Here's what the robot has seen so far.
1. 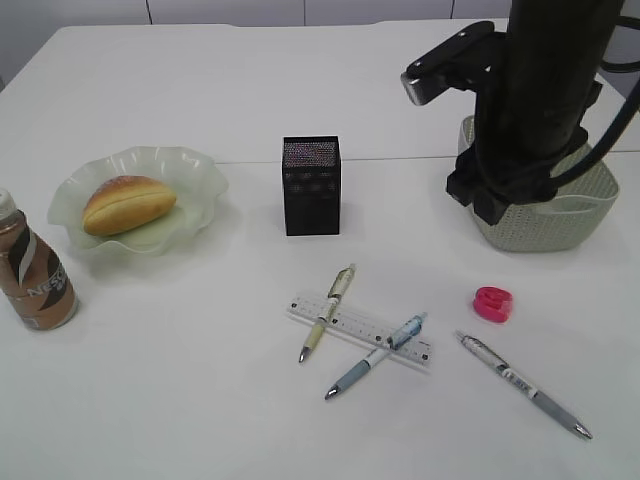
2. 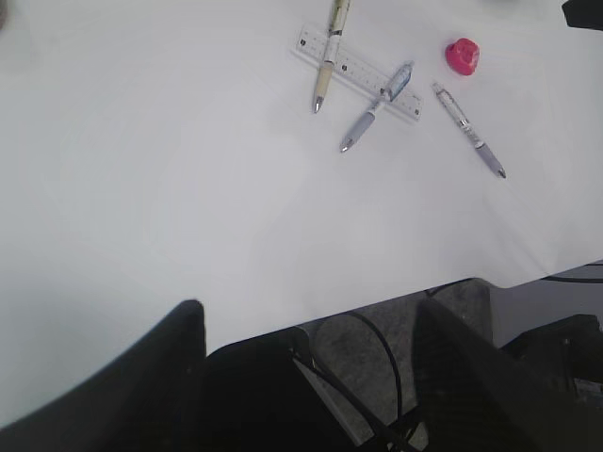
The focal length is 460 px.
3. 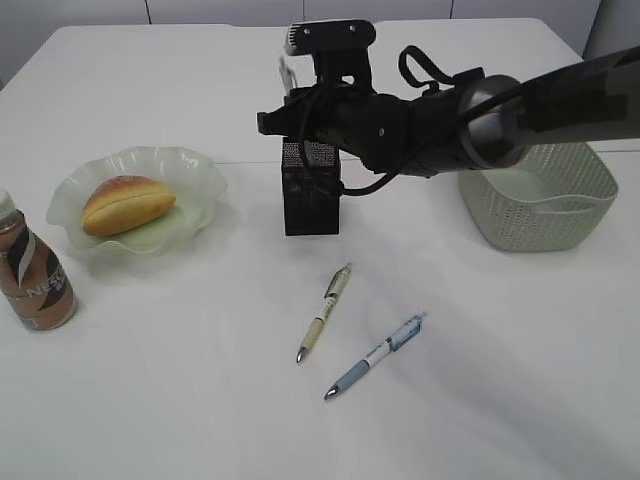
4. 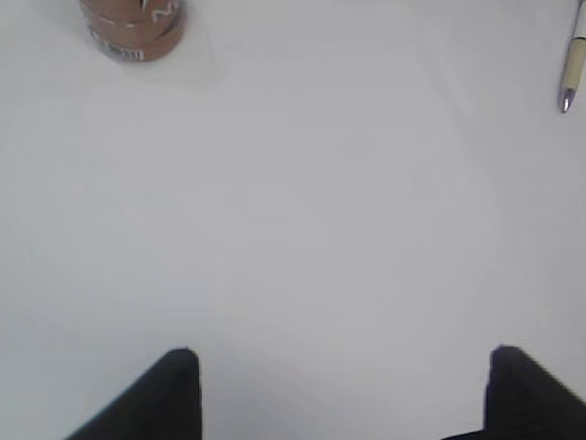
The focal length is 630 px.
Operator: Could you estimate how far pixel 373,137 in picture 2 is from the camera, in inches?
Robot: 20 in
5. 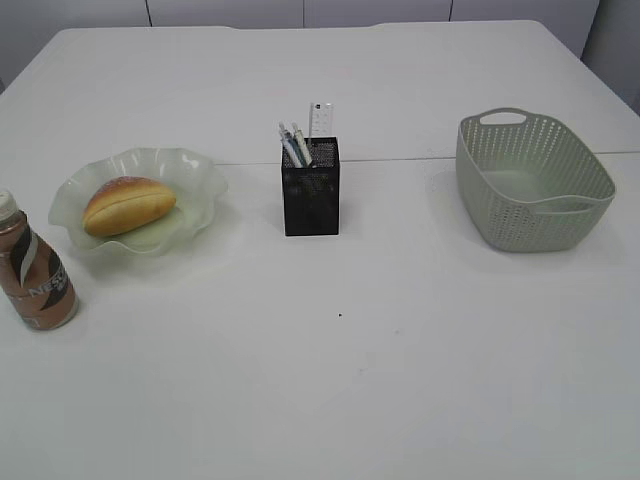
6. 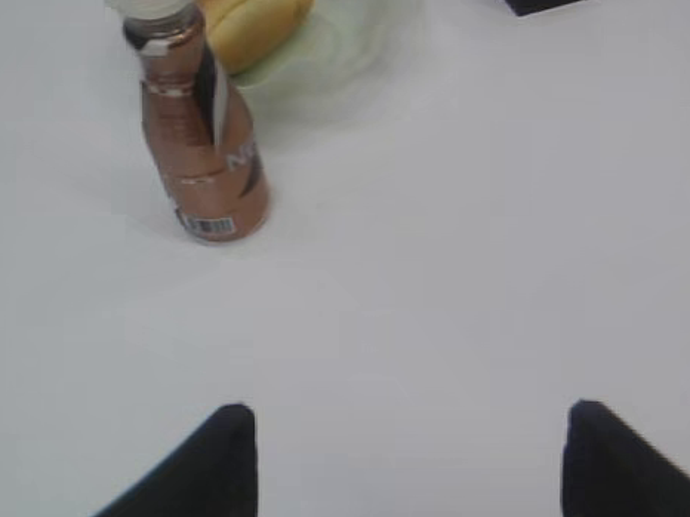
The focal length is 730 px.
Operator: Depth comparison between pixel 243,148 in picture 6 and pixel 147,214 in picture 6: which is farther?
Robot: pixel 147,214 in picture 6
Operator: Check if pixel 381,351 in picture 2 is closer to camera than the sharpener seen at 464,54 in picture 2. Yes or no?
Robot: no
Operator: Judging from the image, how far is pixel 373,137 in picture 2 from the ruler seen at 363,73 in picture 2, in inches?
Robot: 3 in
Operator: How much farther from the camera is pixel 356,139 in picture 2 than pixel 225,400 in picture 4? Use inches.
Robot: 5 in
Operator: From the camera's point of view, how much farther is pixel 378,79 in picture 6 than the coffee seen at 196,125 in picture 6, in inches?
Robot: 6 in
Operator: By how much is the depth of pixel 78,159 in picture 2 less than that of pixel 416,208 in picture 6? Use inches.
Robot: 3 in
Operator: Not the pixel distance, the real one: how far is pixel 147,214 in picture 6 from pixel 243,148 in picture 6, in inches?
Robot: 4 in
